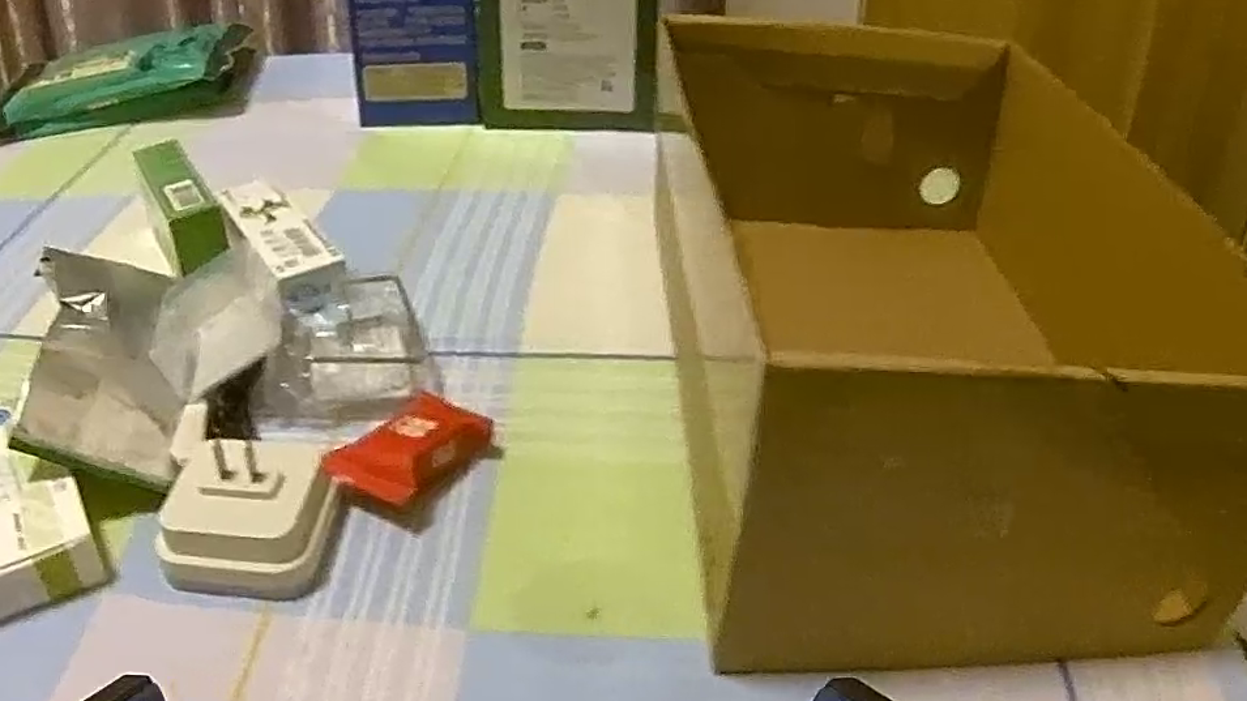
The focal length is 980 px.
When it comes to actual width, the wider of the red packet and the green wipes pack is the green wipes pack.
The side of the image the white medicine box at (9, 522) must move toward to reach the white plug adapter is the right.
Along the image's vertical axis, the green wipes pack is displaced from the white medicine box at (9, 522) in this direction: up.
